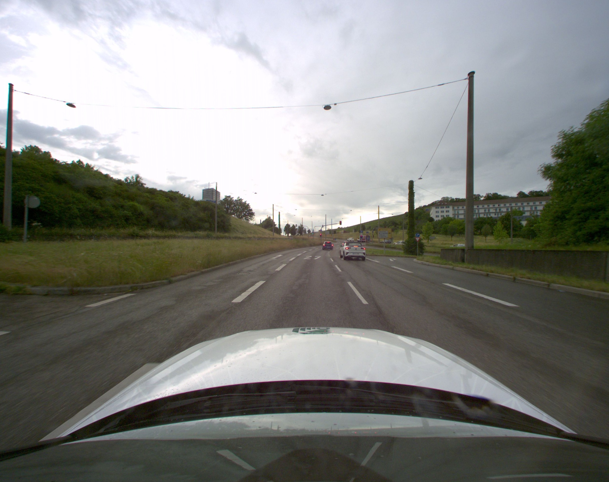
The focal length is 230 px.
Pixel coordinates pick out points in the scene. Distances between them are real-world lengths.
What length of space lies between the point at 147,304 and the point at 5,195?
22.7 meters

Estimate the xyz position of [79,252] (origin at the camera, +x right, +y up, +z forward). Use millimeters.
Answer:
(-8508, -428, 8863)

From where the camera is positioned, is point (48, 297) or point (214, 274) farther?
point (214, 274)

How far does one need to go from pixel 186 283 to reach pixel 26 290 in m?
3.83

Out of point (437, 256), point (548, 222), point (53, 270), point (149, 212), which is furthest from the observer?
point (149, 212)

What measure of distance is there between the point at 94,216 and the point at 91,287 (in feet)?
78.7

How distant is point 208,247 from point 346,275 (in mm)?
9639

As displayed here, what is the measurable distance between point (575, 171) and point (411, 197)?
87.4 ft

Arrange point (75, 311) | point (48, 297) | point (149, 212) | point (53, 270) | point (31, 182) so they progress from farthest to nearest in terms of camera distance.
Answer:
1. point (149, 212)
2. point (31, 182)
3. point (53, 270)
4. point (48, 297)
5. point (75, 311)

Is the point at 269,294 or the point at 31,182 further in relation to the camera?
the point at 31,182

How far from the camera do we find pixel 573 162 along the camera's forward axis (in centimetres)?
1075

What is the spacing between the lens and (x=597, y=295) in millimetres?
6323

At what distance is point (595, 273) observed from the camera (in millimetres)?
7584

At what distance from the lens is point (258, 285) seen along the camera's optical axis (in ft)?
26.2

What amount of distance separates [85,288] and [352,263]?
45.2ft

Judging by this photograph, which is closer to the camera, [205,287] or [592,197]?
[205,287]

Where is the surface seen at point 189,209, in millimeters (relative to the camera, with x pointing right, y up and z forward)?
(-20962, 5576, 42148)

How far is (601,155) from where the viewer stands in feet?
31.5

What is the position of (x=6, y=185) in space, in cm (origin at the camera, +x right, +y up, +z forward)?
(-2285, 418, 1800)

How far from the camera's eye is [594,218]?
9270mm

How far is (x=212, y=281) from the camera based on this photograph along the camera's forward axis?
885cm

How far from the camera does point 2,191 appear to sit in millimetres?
17868

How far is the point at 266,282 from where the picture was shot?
8.37m
